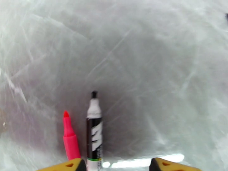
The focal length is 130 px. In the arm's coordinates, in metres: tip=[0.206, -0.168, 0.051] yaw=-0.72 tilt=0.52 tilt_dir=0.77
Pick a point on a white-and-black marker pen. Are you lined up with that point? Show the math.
White-and-black marker pen: pixel (95, 132)
Spot straight below the gripper: (118, 145)
Offset right in the picture ≈ -0.024 m
Offset up in the picture ≈ 0.018 m
Picture right, in the arm's axes = (cos(yaw), sin(yaw)) = (cos(-0.72), sin(-0.72)) = (0.752, -0.659)
Picture up, in the arm's axes = (-sin(yaw), cos(yaw)) = (0.659, 0.752)
Move = offset right × picture right + offset up × picture up = -0.024 × (0.752, -0.659) + 0.018 × (0.659, 0.752) = (-0.006, 0.029) m
New position = tip + move = (0.206, -0.168) + (-0.006, 0.029) = (0.200, -0.139) m
Distance to move = √((-0.006)² + 0.029²) = 0.030 m
Lined up (within 0.02 m)? 0.030 ≥ 0.02, so no
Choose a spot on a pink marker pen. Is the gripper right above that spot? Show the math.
Pink marker pen: pixel (70, 139)
Spot straight below the gripper: (118, 145)
Offset right in the picture ≈ -0.050 m
Offset up in the picture ≈ 0.010 m
Picture right, in the arm's axes = (cos(yaw), sin(yaw)) = (cos(-0.72), sin(-0.72)) = (0.752, -0.659)
Picture up, in the arm's axes = (-sin(yaw), cos(yaw)) = (0.659, 0.752)
Move = offset right × picture right + offset up × picture up = -0.050 × (0.752, -0.659) + 0.010 × (0.659, 0.752) = (-0.031, 0.040) m
New position = tip + move = (0.206, -0.168) + (-0.031, 0.040) = (0.175, -0.128) m
Distance to move = √((-0.031)² + 0.040²) = 0.051 m
Lined up (within 0.02 m)? 0.051 ≥ 0.02, so no
